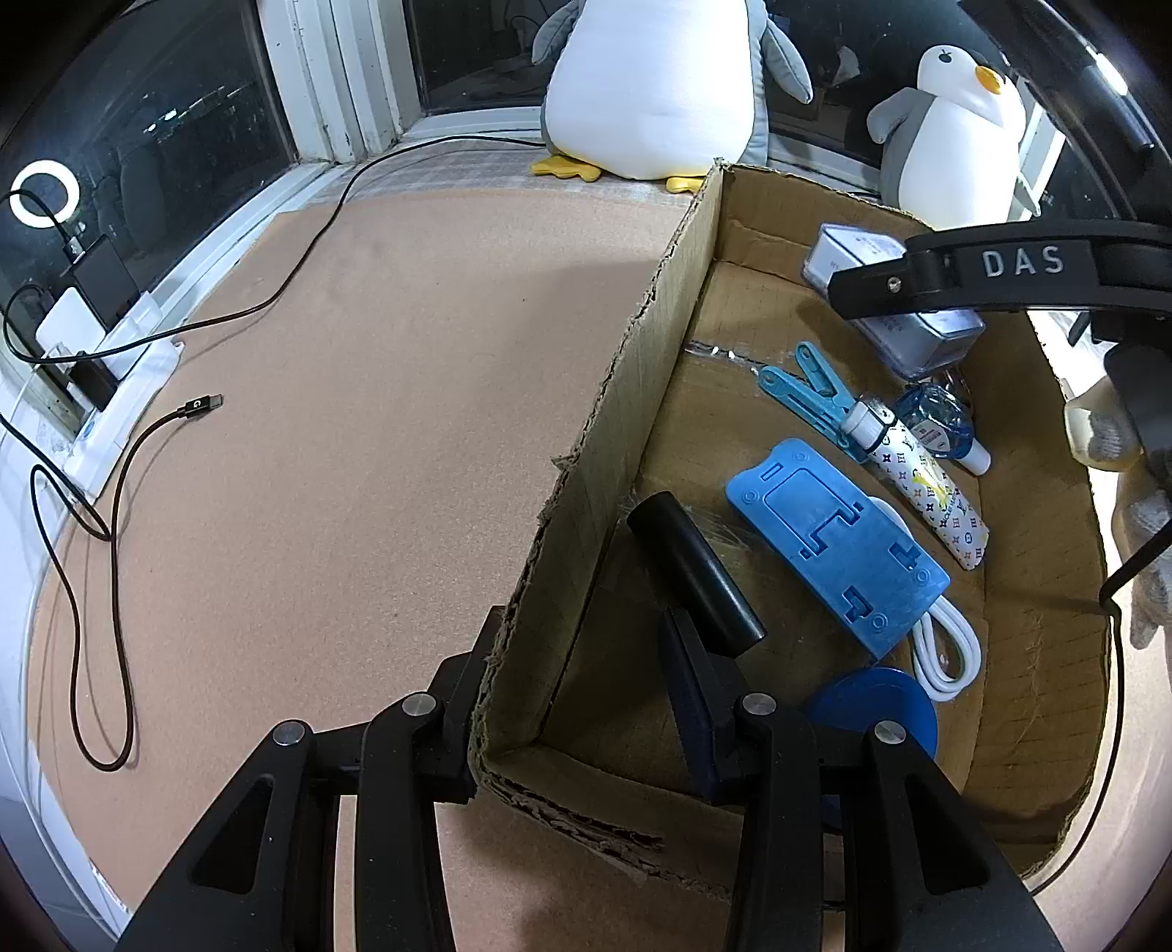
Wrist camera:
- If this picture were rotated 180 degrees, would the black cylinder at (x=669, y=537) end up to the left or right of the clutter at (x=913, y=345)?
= right
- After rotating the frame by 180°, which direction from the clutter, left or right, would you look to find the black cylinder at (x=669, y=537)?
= right
